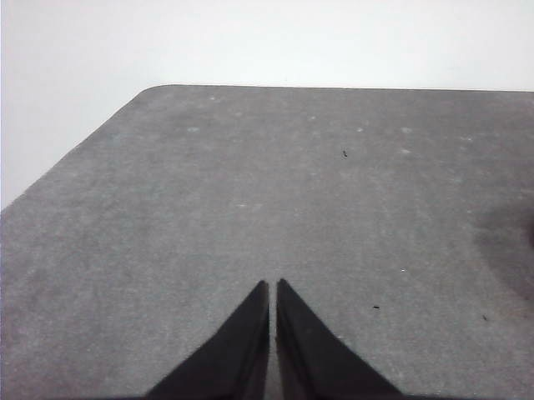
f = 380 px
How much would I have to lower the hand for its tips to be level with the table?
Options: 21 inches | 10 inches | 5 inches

5 inches

